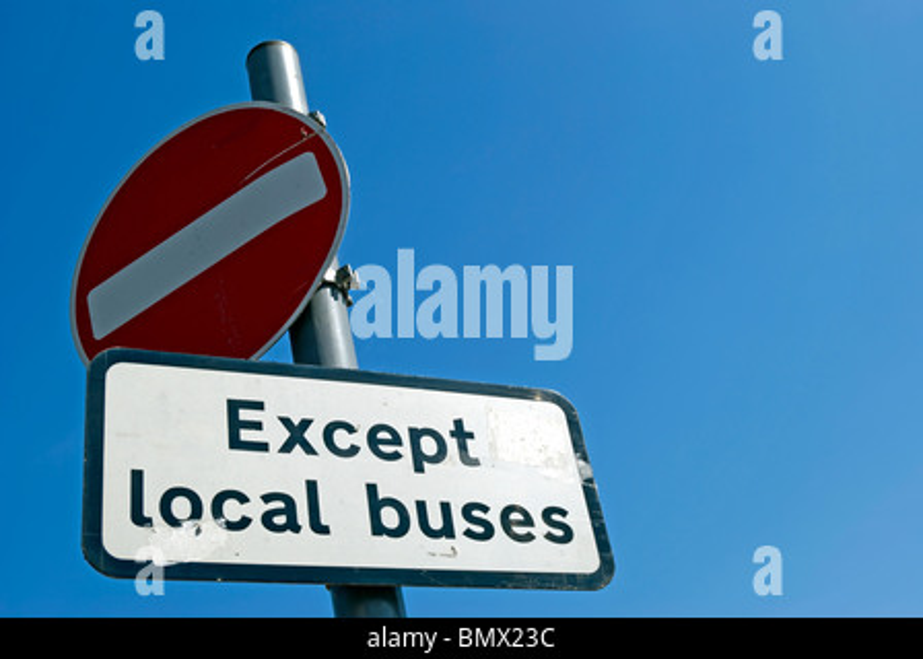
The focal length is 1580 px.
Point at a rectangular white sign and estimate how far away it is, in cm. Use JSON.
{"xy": [332, 478], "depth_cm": 219.0}
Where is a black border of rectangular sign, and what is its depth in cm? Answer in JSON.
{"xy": [318, 571], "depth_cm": 210.0}
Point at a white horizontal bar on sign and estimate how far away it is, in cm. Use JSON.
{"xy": [204, 241], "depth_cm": 255.7}
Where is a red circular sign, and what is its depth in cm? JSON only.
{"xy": [213, 237], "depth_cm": 256.1}
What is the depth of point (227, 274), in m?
2.531
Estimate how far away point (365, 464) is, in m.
2.222
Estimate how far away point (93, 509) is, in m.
2.040
